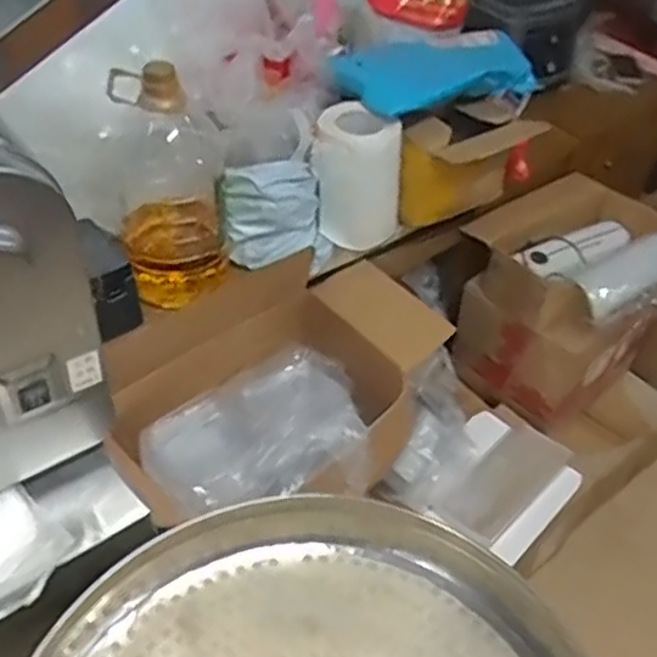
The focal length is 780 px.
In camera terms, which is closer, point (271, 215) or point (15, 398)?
point (15, 398)

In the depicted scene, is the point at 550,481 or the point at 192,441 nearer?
the point at 192,441

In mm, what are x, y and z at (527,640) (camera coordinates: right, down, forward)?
(197, 310, 777)

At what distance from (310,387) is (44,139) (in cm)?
55.7

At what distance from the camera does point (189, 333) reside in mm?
1185

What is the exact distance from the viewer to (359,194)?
124.6cm

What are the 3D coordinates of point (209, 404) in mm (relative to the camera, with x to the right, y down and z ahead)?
(-169, 108, 1120)

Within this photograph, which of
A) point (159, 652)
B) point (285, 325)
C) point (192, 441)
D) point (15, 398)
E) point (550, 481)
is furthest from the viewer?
point (550, 481)

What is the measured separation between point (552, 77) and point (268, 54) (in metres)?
0.727

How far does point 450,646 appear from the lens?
0.771 m

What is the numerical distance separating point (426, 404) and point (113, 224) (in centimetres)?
60.5

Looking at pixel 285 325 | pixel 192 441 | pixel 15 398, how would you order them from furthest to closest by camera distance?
pixel 285 325
pixel 192 441
pixel 15 398

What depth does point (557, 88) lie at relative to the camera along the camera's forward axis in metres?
1.678

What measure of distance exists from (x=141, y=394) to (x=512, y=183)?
0.770 metres

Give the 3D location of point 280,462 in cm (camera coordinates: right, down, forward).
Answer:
(-6.5, 18.3, 107.3)

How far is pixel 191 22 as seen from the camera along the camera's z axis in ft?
4.264

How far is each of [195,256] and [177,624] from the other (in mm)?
575

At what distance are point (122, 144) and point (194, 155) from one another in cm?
13.9

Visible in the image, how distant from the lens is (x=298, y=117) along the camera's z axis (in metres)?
1.164

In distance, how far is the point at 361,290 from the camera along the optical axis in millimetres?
1326

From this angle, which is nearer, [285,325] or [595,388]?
[285,325]

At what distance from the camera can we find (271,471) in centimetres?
104.0

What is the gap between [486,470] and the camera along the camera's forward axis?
147.4cm
